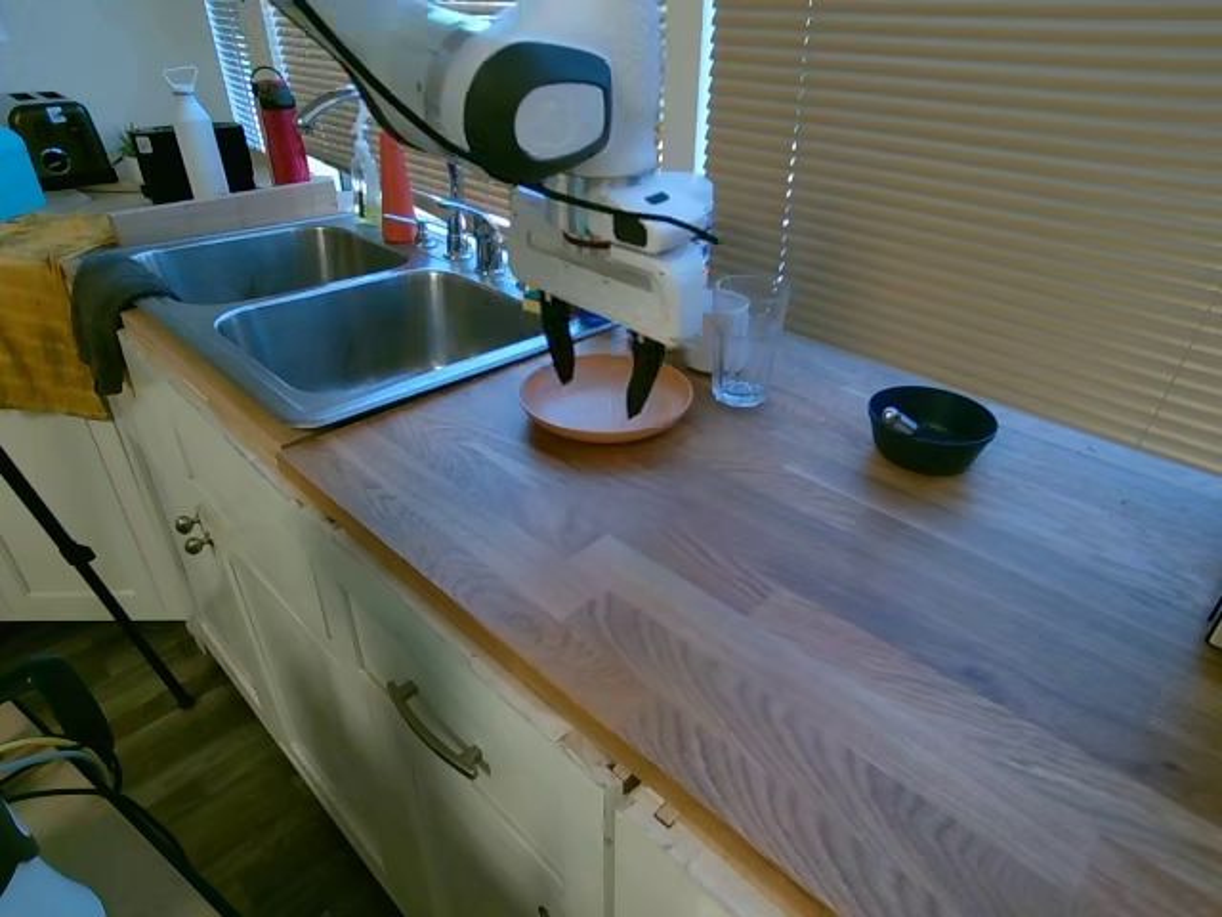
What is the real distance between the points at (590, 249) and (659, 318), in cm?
7.6
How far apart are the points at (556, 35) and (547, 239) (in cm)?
19.0
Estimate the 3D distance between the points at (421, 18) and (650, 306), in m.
0.250
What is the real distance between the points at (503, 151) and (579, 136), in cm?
5.3
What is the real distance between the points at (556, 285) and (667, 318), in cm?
12.3
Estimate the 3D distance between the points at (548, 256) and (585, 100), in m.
0.180
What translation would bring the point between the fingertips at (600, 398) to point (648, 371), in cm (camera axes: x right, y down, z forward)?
4.2, -1.8, -6.2
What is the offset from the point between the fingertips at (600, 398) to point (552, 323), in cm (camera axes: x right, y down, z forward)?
-4.3, -6.7, -2.1
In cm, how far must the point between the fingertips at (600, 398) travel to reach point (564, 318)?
8.2
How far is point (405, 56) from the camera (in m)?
0.493
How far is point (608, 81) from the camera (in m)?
0.485
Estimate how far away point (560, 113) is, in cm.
47.2
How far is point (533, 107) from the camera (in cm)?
46.0
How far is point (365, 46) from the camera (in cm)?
50.1
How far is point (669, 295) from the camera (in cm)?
56.4
